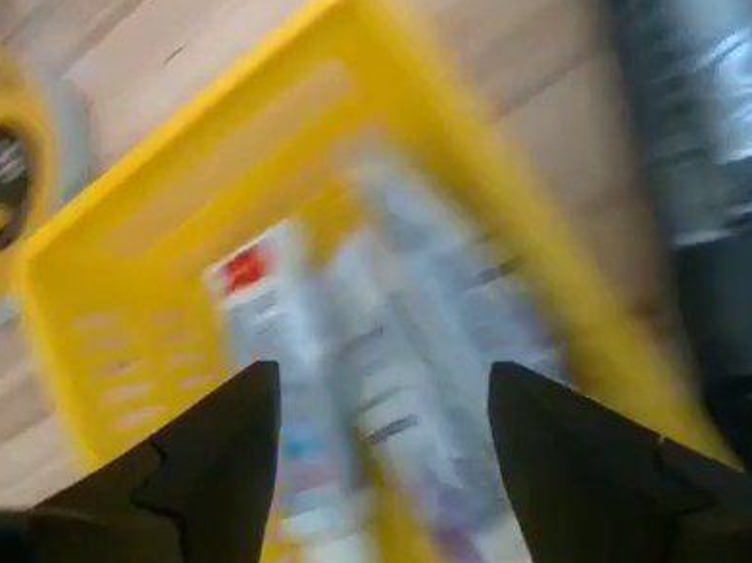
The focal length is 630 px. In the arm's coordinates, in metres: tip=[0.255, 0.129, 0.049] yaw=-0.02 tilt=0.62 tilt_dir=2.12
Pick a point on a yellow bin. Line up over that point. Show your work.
Yellow bin: pixel (125, 262)
Spot straight below the gripper: (420, 393)
Gap right in the picture ≈ -0.079 m
Gap up in the picture ≈ 0.033 m
Picture right, in the arm's axes = (cos(yaw), sin(yaw)) = (cos(-0.02), sin(-0.02)) = (1.000, -0.020)
Picture up, in the arm's axes = (-sin(yaw), cos(yaw)) = (0.020, 1.000)
Move = gap right · picture right + gap up · picture up = -0.079 · (1.000, -0.020) + 0.033 · (0.020, 1.000) = (-0.078, 0.035) m
Target = tip + move = (0.255, 0.129) + (-0.078, 0.035) = (0.177, 0.164) m
Distance to move = √((-0.078)² + 0.035²) = 0.085 m
Lined up before the move (within 0.02 m)? 0.085 ≥ 0.02, so no
